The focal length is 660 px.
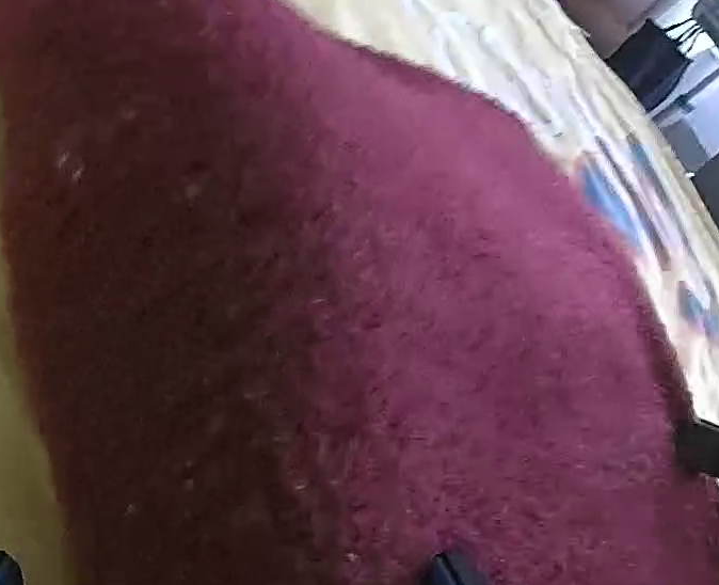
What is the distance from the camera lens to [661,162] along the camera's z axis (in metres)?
0.711

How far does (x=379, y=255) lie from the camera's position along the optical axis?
0.487 ft

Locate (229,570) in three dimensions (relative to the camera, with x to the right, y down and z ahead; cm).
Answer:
(-2.1, 4.8, 10.3)

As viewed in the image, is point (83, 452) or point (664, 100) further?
point (664, 100)

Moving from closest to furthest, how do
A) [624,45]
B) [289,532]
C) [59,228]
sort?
[289,532] → [59,228] → [624,45]

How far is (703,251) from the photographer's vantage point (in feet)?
2.108

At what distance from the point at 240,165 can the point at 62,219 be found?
0.039 m

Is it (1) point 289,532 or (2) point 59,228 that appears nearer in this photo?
(1) point 289,532

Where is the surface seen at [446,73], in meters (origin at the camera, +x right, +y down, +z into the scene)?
(0.060, -0.141, 0.404)

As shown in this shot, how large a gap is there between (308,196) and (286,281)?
2.1 centimetres

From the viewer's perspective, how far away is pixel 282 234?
0.128 meters

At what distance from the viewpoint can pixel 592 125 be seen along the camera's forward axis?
577 mm

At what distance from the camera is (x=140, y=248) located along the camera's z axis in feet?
0.404

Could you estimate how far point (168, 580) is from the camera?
0.105 metres

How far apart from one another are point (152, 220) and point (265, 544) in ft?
0.217

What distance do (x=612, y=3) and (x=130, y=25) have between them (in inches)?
79.52

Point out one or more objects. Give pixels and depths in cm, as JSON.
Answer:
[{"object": "dark red knitted garment", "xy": [294, 350], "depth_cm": 12.0}]

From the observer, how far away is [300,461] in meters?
0.111
